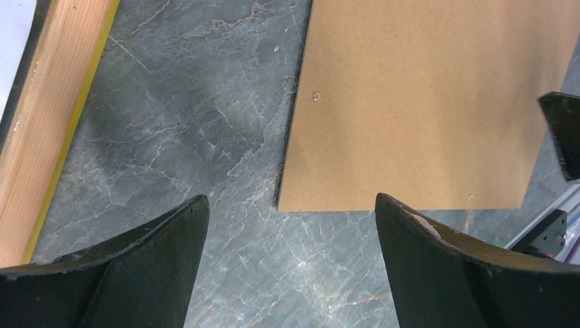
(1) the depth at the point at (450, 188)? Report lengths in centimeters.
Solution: about 26.7 centimeters
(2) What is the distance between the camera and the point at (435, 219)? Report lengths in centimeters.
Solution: about 27.3 centimeters
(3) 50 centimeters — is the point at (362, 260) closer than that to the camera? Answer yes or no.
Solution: yes
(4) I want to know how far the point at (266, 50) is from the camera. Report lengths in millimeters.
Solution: about 164 millimeters
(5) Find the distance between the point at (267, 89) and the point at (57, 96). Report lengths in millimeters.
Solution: about 97 millimeters
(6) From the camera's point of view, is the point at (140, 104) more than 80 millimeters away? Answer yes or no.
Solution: yes
